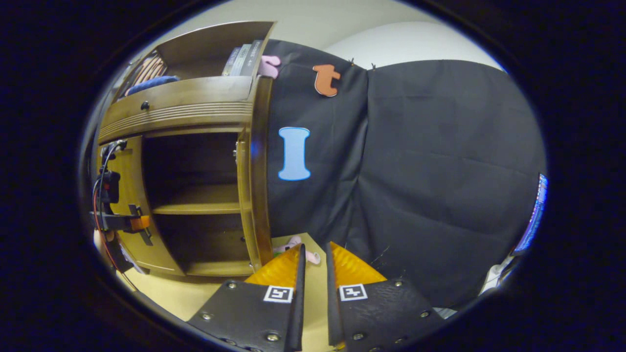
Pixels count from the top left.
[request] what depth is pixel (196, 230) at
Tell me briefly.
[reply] Around 23.3 inches.
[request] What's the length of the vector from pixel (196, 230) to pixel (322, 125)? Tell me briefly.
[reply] approx 36.2 inches
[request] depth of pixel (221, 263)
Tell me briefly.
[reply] Around 22.5 inches.
